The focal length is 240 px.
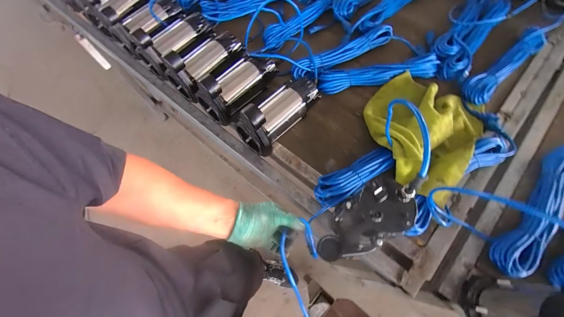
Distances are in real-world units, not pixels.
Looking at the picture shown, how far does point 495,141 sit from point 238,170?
1.09m

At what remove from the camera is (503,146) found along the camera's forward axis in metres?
0.60

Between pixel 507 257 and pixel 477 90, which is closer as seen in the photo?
pixel 507 257

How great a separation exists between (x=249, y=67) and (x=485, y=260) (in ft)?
2.49

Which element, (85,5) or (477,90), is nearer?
(477,90)

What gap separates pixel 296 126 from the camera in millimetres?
702

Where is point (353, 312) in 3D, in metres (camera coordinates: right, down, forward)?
(0.153, 0.333, 0.518)

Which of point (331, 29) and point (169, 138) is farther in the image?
point (169, 138)

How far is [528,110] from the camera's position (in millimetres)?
702

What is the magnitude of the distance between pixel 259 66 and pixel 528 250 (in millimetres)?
772

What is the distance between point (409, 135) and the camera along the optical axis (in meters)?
0.58

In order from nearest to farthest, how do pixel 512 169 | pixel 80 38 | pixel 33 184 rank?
pixel 33 184 → pixel 512 169 → pixel 80 38

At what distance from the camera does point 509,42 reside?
890 mm

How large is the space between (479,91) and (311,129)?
48.3 centimetres

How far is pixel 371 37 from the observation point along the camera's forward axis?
0.77m

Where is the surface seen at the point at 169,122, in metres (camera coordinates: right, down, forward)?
(-0.847, -0.273, 1.808)

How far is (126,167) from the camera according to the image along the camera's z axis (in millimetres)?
380

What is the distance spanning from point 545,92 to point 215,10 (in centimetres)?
110.5

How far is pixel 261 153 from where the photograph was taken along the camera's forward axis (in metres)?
0.63

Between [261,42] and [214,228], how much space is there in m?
0.66

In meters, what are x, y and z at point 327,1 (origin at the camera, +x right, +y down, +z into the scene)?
(0.166, -0.570, 0.870)

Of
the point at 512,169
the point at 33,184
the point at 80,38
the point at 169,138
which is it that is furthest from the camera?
the point at 169,138

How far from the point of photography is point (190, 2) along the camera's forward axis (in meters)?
0.92
